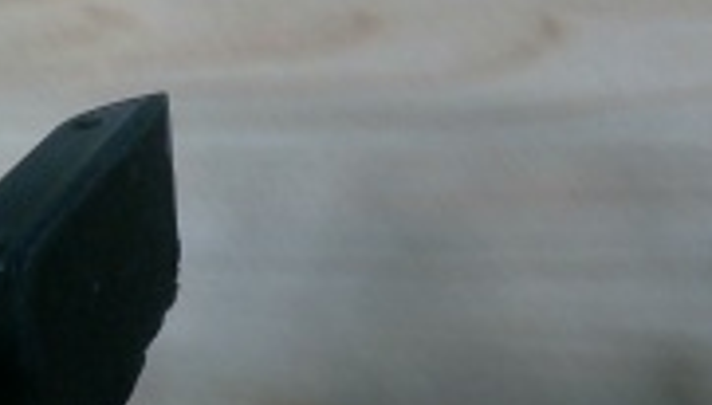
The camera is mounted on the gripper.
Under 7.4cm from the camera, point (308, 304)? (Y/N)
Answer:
N.
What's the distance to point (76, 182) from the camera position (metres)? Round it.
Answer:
0.08m.
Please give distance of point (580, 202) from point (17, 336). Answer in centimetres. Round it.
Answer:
9cm.
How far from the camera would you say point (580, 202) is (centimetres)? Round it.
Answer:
13cm.
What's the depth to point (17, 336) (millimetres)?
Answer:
66mm.
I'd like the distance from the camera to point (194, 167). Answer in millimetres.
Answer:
143mm.
